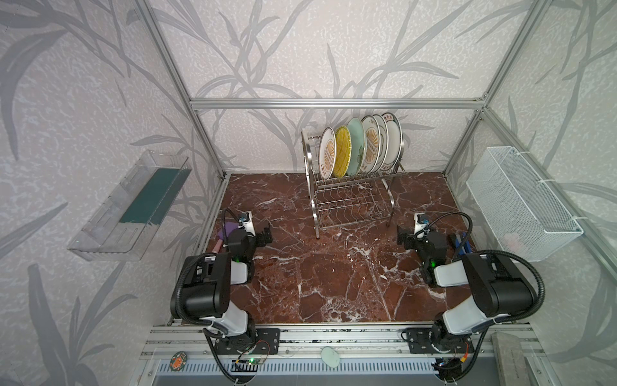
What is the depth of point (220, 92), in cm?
94.8
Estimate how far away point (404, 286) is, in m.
0.866
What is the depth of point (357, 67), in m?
0.888
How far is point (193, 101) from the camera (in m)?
0.959
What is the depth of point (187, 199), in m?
0.990
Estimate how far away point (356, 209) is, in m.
1.091
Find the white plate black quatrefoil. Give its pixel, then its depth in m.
(380, 121), 0.753 m
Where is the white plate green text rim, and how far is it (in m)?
(394, 147), 0.795 m
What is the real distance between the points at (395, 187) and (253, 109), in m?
0.760
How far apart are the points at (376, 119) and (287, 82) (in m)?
0.407
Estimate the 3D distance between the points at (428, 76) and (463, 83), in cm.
14.7
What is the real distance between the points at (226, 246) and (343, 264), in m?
0.438
